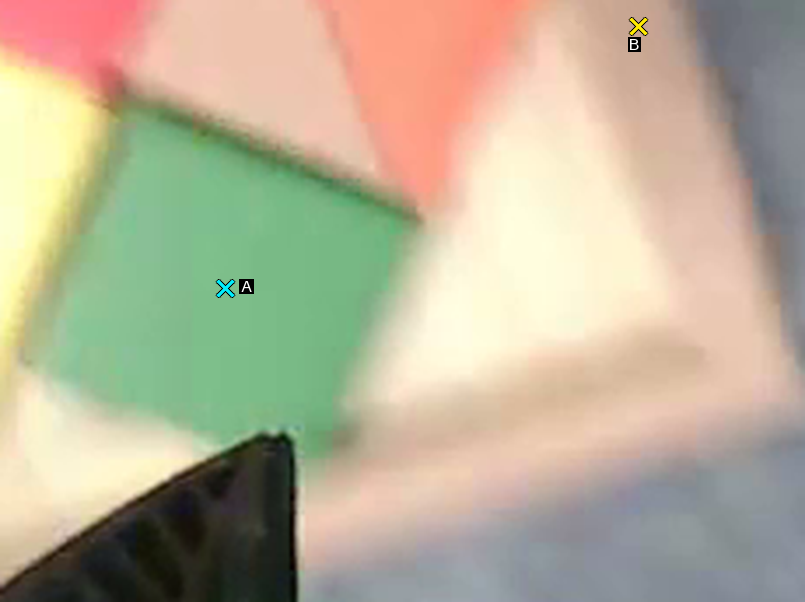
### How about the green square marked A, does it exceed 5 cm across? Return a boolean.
False

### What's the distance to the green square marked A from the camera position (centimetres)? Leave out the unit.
18.1

